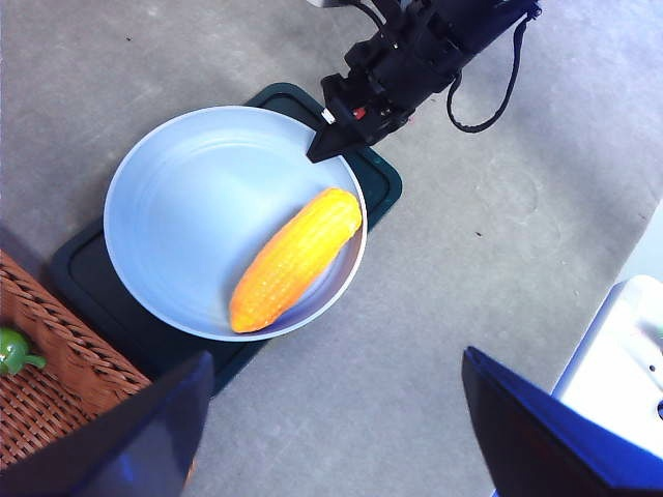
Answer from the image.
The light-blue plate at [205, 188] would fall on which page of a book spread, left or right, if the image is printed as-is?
left
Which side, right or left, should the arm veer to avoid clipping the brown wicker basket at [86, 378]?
right
